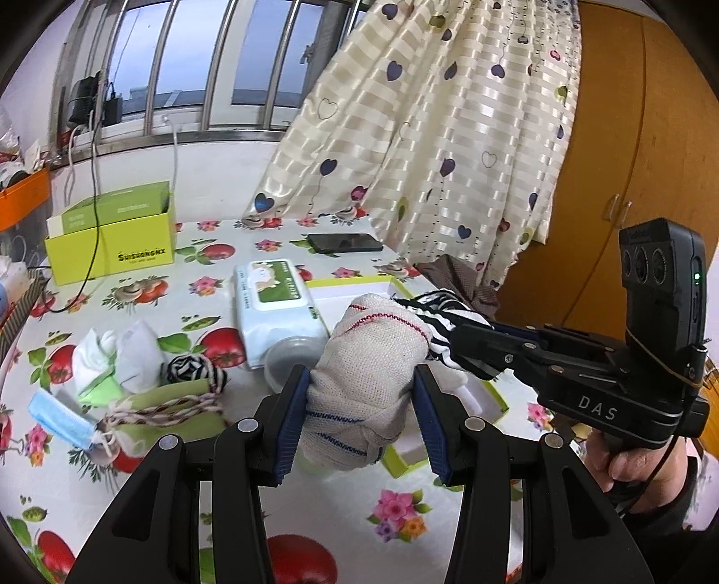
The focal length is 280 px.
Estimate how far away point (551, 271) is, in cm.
84.7
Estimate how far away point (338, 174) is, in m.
0.592
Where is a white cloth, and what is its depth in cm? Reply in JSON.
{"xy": [358, 394], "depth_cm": 10.0}
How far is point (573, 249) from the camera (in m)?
0.756
